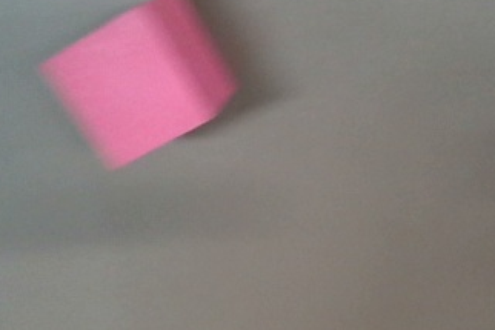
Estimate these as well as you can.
The width of the pink cube is 7.8 cm.
The z-distance from the camera to the pink cube is 27.8 cm.
